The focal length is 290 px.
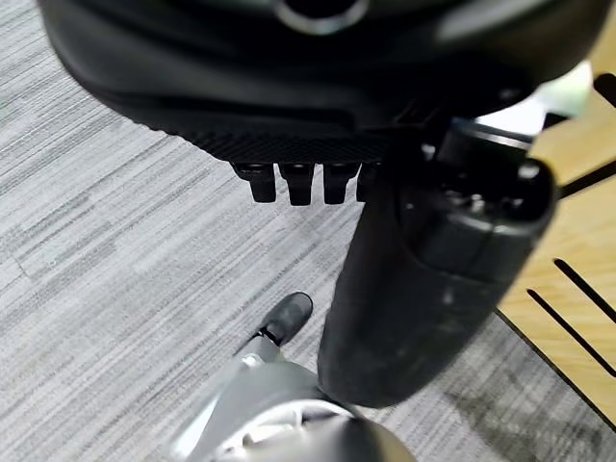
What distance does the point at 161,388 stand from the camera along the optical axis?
55.0 cm

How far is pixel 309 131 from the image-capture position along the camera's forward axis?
0.062 metres

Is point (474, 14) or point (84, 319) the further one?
point (84, 319)

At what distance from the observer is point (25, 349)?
54.6 centimetres

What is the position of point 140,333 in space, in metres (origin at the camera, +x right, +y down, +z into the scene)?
(-0.357, 0.176, 0.572)

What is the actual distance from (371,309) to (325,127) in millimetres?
41

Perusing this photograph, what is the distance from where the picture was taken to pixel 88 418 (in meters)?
0.526

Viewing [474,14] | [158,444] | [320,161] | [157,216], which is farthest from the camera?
[157,216]

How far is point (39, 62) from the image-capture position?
71.2 centimetres

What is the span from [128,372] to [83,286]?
198mm

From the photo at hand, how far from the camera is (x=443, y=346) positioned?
0.210ft

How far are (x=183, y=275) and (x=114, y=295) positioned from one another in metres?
0.135

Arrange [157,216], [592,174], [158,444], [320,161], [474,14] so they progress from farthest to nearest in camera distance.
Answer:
[157,216]
[158,444]
[592,174]
[320,161]
[474,14]

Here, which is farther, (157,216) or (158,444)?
(157,216)

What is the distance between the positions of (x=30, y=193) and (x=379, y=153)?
85.2 cm

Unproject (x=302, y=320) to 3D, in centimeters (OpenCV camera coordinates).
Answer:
(-4.0, 15.6, 58.5)

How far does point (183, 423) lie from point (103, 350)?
0.676ft

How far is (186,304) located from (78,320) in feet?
0.665

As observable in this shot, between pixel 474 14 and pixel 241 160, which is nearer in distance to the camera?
pixel 474 14

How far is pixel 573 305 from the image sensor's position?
42.1 centimetres

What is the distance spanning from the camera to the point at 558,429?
605 millimetres

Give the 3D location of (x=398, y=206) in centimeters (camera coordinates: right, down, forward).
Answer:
(1.5, -0.7, 5.6)

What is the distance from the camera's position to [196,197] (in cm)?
65.3
